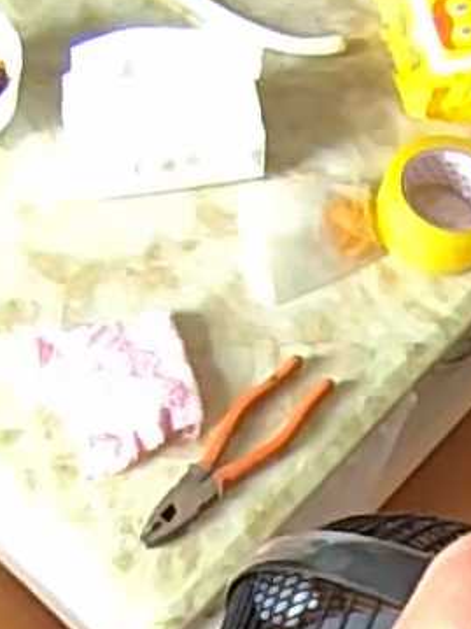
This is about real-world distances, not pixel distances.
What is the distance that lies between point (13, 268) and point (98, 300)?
3.02 inches

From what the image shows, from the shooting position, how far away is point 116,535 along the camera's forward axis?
0.838 metres

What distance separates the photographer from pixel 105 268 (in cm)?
95.5

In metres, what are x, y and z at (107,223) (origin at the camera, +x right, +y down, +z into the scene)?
(-0.108, -0.076, 0.964)

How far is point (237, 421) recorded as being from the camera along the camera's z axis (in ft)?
2.872

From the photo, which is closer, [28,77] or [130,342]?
[130,342]

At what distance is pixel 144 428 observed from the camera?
33.96 inches

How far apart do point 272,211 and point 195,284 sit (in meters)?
0.090

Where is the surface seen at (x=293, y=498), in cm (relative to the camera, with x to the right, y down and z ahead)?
(4.4, 14.1, 85.9)

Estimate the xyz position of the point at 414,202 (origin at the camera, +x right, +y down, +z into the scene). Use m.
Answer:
(0.150, -0.093, 0.976)

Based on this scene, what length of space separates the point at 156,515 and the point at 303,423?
13.9 centimetres

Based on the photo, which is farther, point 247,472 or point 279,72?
point 279,72

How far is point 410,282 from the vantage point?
943mm

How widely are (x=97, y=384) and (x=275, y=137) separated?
287 millimetres

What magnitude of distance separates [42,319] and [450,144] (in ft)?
1.182

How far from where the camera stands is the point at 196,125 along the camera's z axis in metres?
0.924

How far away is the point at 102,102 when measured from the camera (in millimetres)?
926

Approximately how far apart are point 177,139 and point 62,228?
0.123 metres

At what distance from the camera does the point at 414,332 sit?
0.922 meters

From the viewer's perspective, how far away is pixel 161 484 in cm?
85.5

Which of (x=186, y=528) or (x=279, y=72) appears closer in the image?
(x=186, y=528)
